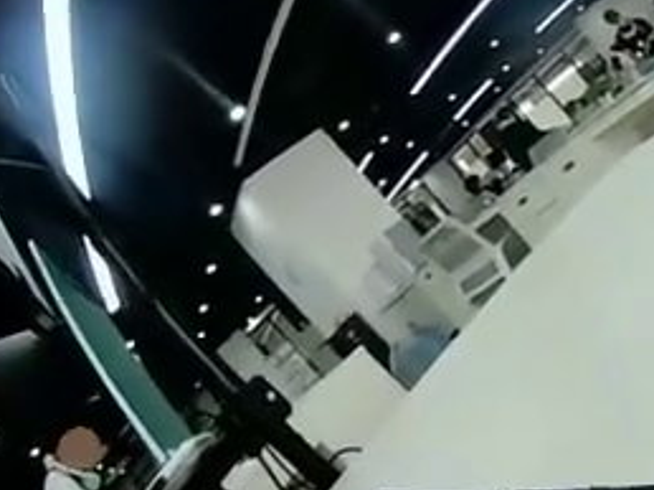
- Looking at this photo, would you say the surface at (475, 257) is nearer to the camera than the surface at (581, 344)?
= no
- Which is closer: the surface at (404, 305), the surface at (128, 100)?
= surface at (128, 100)
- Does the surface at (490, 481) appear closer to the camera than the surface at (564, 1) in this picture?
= yes
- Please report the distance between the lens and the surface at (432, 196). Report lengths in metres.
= 5.36
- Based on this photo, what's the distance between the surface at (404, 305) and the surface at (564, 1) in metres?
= 3.88
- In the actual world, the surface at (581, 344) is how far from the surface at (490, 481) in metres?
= 0.10
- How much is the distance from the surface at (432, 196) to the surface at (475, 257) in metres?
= 2.29
